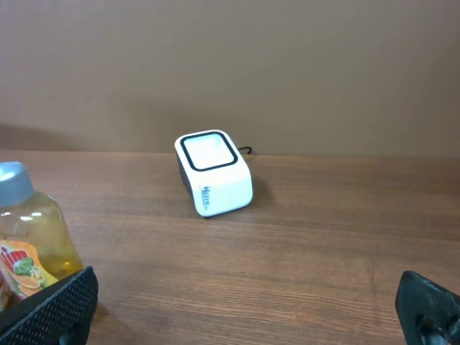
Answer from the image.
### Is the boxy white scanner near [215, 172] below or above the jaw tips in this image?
Above

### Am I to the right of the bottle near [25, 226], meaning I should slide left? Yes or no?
Yes

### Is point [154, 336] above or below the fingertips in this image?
Below

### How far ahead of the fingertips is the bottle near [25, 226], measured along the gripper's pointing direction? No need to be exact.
13 centimetres

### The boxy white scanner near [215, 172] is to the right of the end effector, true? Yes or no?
No

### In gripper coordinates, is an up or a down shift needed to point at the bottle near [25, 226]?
Down

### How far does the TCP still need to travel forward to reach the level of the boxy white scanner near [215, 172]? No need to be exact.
33 centimetres

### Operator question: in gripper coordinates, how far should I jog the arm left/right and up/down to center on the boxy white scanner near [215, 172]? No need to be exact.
Left 5 centimetres / down 11 centimetres

